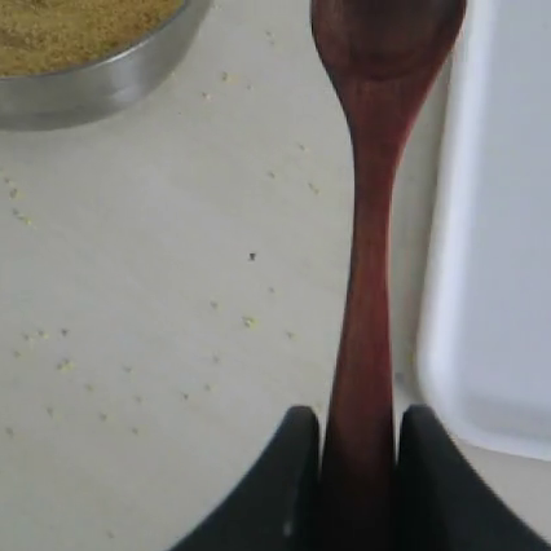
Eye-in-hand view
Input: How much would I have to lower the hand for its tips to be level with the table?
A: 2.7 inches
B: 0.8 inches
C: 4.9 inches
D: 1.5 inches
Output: C
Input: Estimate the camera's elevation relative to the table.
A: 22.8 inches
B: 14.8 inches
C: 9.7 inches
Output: C
